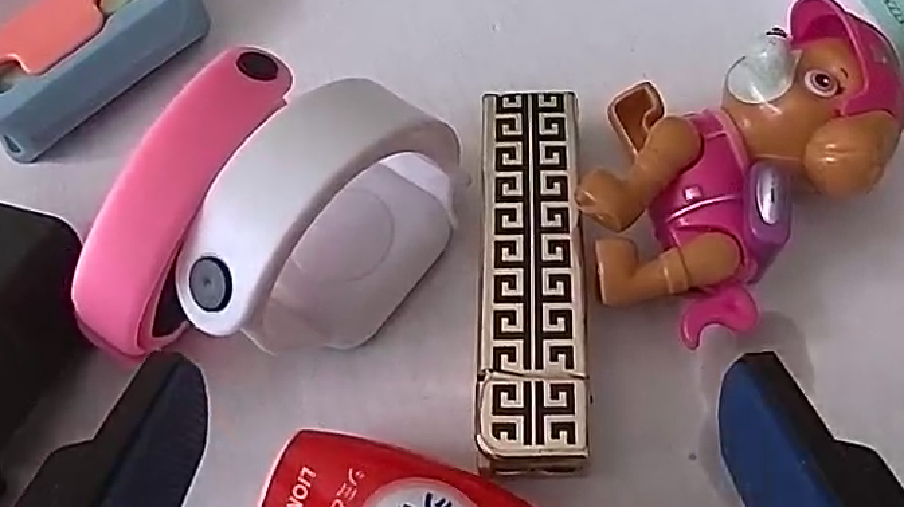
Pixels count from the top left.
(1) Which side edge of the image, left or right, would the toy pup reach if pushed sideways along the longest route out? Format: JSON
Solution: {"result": "left"}
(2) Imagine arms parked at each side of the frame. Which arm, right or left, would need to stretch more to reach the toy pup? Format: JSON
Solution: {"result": "left"}
